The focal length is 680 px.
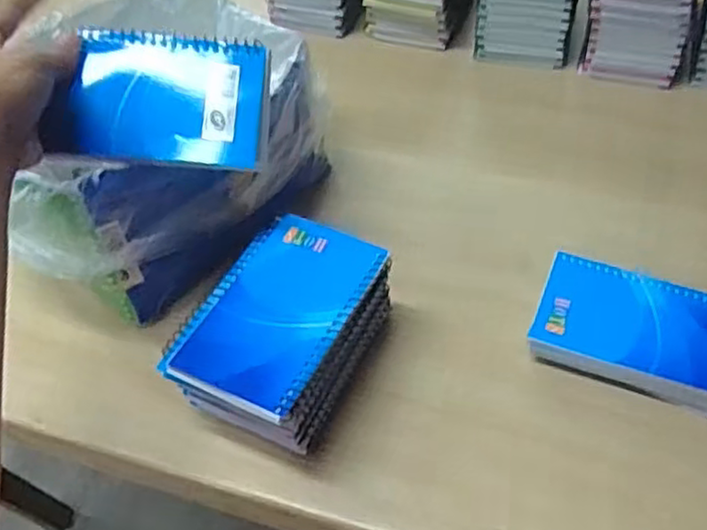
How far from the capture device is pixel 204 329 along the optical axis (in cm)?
42.7

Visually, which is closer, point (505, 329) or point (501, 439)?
point (501, 439)

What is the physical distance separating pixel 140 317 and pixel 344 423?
0.178 meters

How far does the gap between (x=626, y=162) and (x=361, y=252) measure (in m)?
0.305

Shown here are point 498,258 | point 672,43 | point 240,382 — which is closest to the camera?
point 240,382

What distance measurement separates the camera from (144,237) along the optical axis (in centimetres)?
47.7

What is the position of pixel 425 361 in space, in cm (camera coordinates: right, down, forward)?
(5.2, 6.9, 48.2)

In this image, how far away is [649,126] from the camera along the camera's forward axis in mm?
631

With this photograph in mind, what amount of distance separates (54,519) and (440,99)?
3.964 ft

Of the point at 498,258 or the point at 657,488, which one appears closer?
the point at 657,488

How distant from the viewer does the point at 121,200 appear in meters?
0.446

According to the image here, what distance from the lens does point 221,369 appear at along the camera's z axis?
40.8 centimetres

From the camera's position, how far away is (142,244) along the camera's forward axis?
0.479 meters

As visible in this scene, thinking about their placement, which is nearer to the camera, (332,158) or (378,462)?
(378,462)

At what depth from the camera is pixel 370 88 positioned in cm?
70.8

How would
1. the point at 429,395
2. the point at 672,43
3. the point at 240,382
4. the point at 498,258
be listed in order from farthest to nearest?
the point at 672,43 → the point at 498,258 → the point at 429,395 → the point at 240,382

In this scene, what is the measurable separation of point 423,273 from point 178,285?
18.7 cm

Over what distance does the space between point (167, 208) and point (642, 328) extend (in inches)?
13.12

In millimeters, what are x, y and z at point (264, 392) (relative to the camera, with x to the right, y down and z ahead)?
(-49, 72, 394)

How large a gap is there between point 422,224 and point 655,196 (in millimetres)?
205

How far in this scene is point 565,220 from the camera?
547 mm

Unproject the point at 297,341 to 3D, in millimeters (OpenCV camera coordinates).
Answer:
(-33, 45, 415)

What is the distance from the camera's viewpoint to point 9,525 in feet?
4.627
